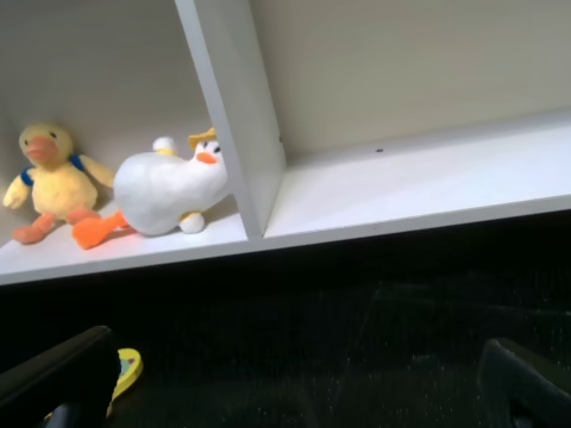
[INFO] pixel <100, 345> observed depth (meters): 0.090
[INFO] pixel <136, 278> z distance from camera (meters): 0.475
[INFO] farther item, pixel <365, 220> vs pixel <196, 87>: pixel <196, 87>
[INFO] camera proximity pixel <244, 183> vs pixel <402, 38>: pixel <244, 183>
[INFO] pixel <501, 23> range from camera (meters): 0.400
